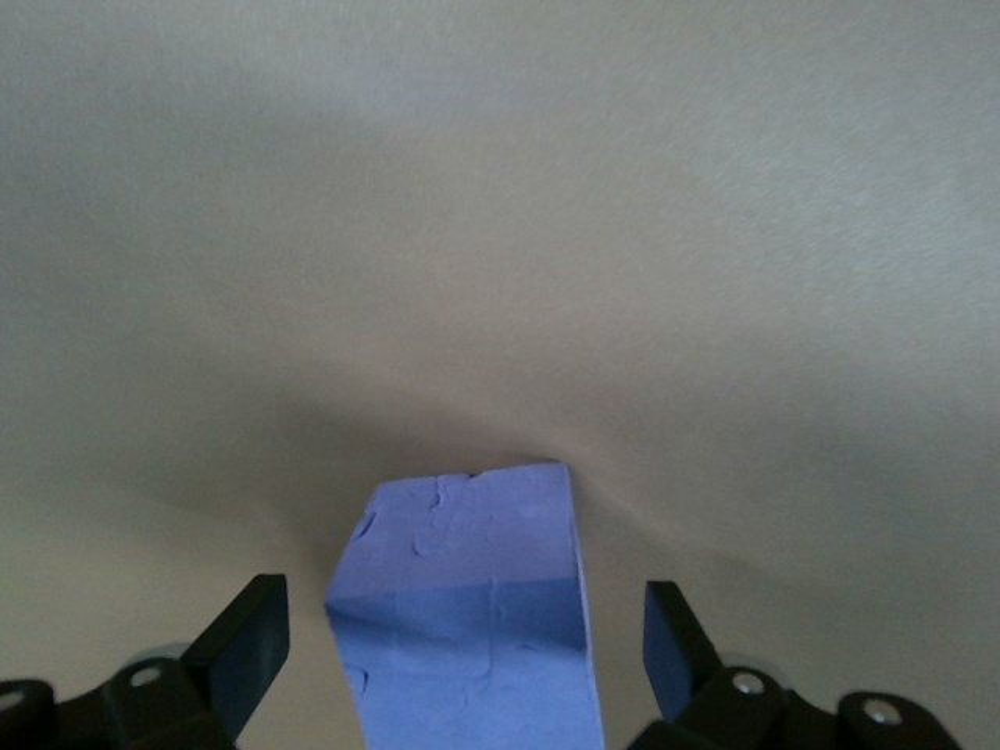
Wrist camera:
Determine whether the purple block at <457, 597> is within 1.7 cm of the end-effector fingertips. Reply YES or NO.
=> NO
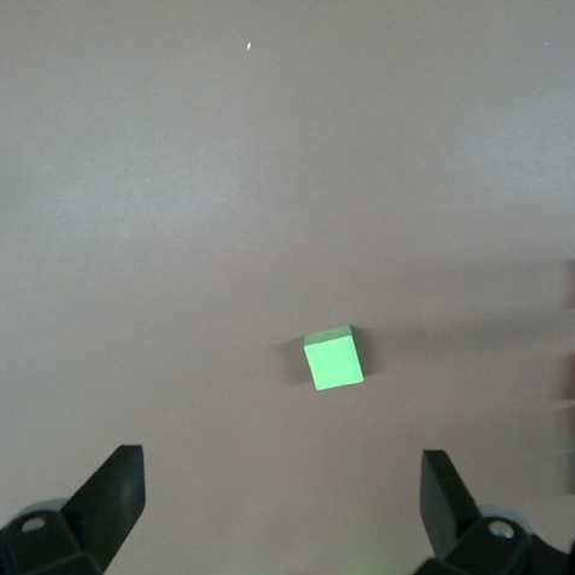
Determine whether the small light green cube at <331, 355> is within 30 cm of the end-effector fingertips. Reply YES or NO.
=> NO
